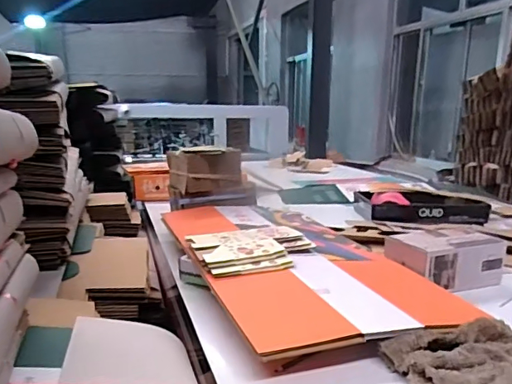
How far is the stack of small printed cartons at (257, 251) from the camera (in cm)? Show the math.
Endpoints: (198, 258), (314, 243)
True size ≈ 24.7 cm
Size in pixels = √((314 - 198)² + (258 - 243)²) = 117 px
Focal length ≈ 490 px
Distance = focal length × true size / size in pixels = 490 × 24.7 / 117 = 103.4 cm
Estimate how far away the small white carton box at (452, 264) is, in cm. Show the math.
Endpoints: (383, 248), (503, 267)
True size ≈ 26.4 cm
Size in pixels = √((503 - 383)² + (267 - 248)²) = 121 px
Distance = focal length × true size / size in pixels = 490 × 26.4 / 121 = 106.9 cm
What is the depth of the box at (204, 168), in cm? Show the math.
Endpoints: (169, 173), (241, 167)
True size ≈ 21.8 cm
Size in pixels = √((241 - 169)² + (173 - 167)²) = 72 px
Distance = focal length × true size / size in pixels = 490 × 21.8 / 72 = 148.4 cm
